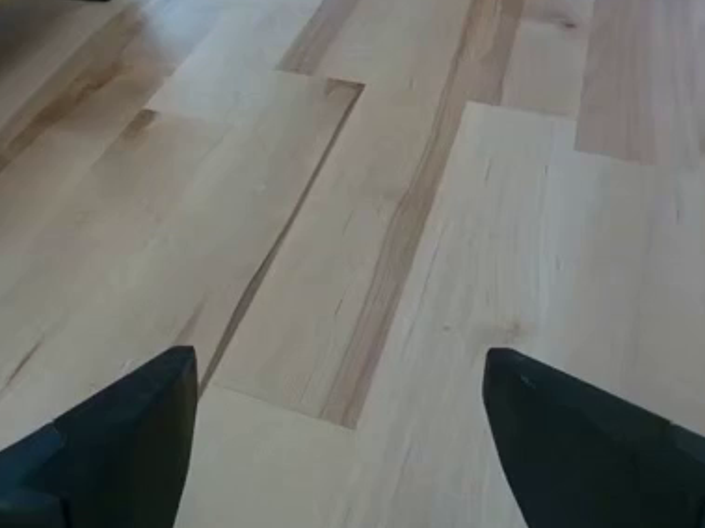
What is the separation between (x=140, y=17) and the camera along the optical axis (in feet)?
1.004

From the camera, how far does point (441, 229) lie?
210 mm

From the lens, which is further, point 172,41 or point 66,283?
point 172,41

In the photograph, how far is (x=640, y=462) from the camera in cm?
7.0

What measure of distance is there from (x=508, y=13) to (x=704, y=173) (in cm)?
12.8

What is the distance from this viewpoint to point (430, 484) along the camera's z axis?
154mm

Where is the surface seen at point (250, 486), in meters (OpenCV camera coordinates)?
(-0.026, 0.057, 0.151)

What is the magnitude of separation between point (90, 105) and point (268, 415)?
6.76 inches

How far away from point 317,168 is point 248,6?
5.36 inches

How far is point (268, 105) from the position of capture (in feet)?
0.840

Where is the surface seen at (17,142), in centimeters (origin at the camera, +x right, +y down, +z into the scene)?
(-14.0, -5.1, 23.8)

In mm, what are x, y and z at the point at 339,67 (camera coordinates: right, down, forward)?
(-7, -89, 274)

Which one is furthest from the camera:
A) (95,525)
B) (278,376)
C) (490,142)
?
(490,142)

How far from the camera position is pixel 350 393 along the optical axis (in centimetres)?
16.9

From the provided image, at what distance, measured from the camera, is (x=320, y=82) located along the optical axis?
267 mm

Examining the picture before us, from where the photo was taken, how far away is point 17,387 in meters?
0.166

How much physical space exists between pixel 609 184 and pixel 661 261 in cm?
3.6

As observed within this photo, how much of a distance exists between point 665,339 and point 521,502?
109mm

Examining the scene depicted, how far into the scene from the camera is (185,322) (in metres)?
0.183

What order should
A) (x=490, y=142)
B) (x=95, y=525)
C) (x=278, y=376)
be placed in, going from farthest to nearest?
(x=490, y=142), (x=278, y=376), (x=95, y=525)

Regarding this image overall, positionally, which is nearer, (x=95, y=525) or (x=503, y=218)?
(x=95, y=525)

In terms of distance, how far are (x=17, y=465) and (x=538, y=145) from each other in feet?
0.716

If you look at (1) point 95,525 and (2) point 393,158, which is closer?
(1) point 95,525
